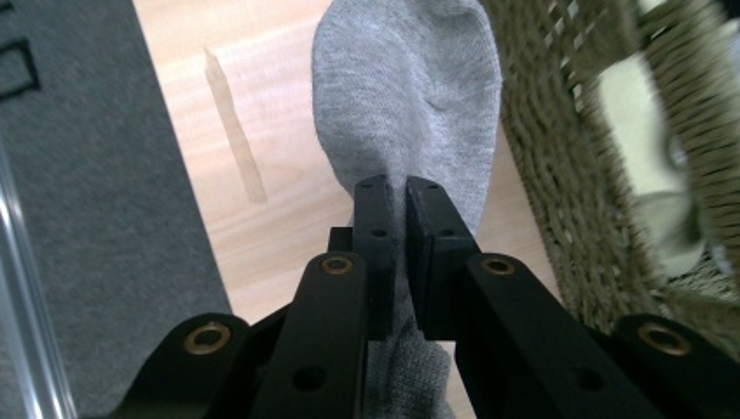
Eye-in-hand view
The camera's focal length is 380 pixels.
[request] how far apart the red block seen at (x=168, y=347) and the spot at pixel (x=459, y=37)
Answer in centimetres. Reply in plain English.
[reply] I don't see a red block.
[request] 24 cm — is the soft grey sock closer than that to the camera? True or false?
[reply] true
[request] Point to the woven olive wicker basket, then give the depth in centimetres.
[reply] (x=566, y=147), 16.0 cm
